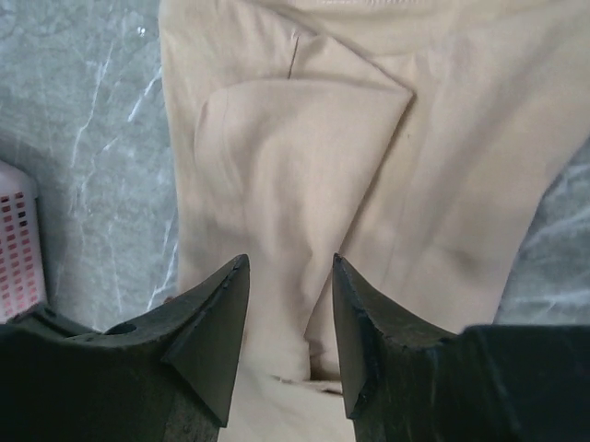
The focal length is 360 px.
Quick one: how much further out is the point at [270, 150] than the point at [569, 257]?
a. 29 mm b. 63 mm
b. 63 mm
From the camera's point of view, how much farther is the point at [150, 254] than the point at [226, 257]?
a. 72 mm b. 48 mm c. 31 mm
b. 48 mm
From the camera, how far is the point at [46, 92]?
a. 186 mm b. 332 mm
b. 332 mm
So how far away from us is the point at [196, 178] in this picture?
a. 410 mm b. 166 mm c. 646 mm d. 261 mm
d. 261 mm
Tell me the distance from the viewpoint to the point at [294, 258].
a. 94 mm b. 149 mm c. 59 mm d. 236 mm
d. 236 mm
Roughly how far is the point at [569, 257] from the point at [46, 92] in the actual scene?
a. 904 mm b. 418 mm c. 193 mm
b. 418 mm
